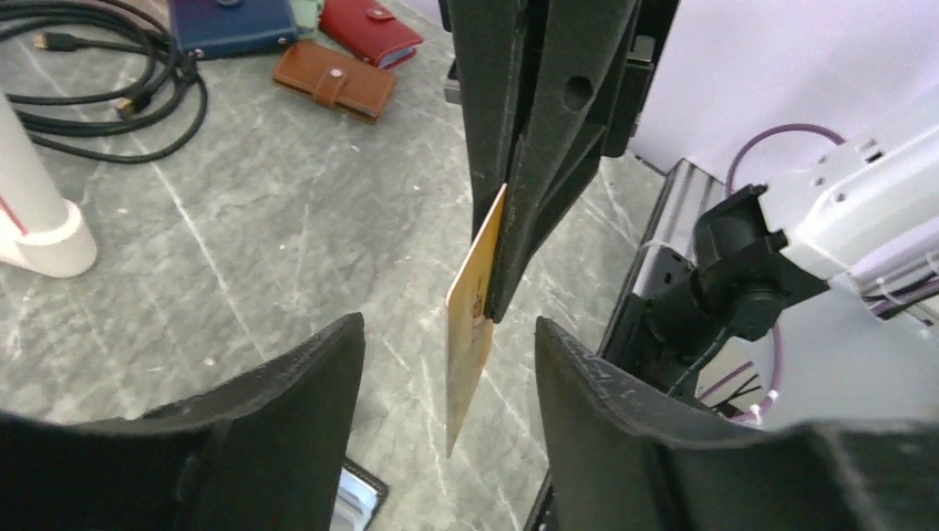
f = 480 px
Which of the thin pale credit card near x=464, y=301 or the dark blue wallet near x=223, y=28 survives longer if the picture is cropped upward from its bottom?
the dark blue wallet

If someone named the wrong side of the dark blue wallet near x=223, y=28 for the thin pale credit card near x=464, y=301 from the camera's view, which side would the error say: right or left?
left

Claim one: the thin pale credit card near x=464, y=301 sits left of the dark blue wallet near x=223, y=28. Claim two: the thin pale credit card near x=464, y=301 sits right of the dark blue wallet near x=223, y=28. Which claim is true, the first claim or the second claim?
the second claim

If the thin pale credit card near x=464, y=301 were picked up and set down right beside the brown wallet near x=347, y=85, would it have moved mostly away from the camera or toward the camera?
away from the camera

If a horizontal line swept down the image from its top edge, which would it touch first, the brown wallet near x=347, y=85 or the thin pale credit card near x=464, y=301?
the brown wallet

